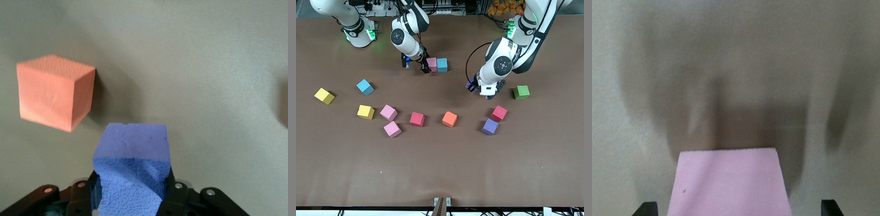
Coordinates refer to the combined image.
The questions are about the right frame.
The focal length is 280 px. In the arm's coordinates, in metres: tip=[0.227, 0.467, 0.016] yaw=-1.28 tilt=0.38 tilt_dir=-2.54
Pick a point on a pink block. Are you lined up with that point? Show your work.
Pink block: pixel (729, 206)
Where the gripper would land: (738, 182)
Error right in the picture ≈ -0.006 m
Error up in the picture ≈ 0.028 m, ignoring height (the point only appears below the landing spot because of the viewpoint)
Picture right, in the arm's axes = (cos(yaw), sin(yaw)) = (cos(-1.28), sin(-1.28)) = (0.287, -0.958)
Picture up, in the arm's axes = (-sin(yaw), cos(yaw)) = (0.958, 0.287)
Move = error right * picture right + error up * picture up = -0.006 * (0.287, -0.958) + 0.028 * (0.958, 0.287) = (0.025, 0.014) m
Target = tip + move = (0.227, 0.467) + (0.025, 0.014) = (0.252, 0.481) m
Distance to move = sqrt(0.025^2 + 0.014^2) = 0.029 m
Lined up (within 0.02 m)? 0.029 >= 0.02, so no
